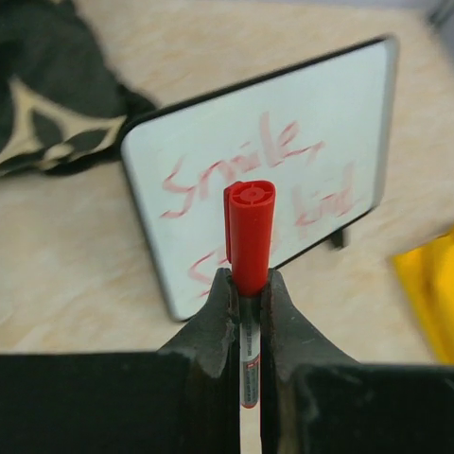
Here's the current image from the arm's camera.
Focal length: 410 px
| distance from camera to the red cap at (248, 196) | 10 cm |
